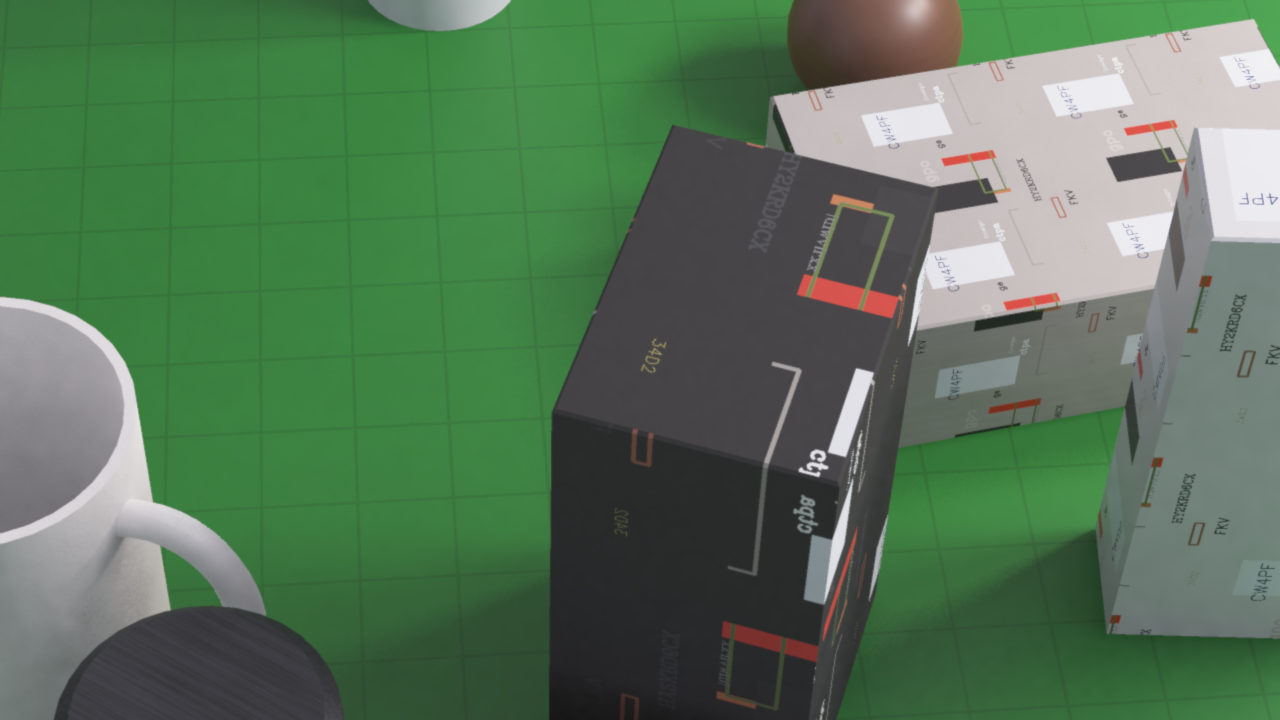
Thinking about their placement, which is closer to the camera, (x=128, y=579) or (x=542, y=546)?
(x=128, y=579)

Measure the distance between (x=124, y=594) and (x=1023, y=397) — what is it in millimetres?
275

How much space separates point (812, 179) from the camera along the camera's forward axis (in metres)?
0.713

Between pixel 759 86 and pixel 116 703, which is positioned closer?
pixel 116 703

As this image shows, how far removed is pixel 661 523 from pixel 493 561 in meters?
0.172

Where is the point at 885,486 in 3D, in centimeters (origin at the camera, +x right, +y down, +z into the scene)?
(6.5, 3.4, 78.2)

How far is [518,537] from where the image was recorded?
2.805ft

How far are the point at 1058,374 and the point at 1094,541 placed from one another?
0.051m

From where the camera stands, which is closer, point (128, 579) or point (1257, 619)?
point (128, 579)

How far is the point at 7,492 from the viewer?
825mm

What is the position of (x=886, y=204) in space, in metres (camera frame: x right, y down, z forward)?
(0.059, -0.037, 0.709)

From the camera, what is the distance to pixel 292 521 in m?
0.856

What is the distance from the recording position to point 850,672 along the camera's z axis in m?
0.825

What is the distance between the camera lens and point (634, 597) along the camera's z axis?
711mm

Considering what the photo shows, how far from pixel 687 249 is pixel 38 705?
0.218m

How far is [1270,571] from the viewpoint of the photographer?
0.814 m

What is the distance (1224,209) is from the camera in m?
0.716
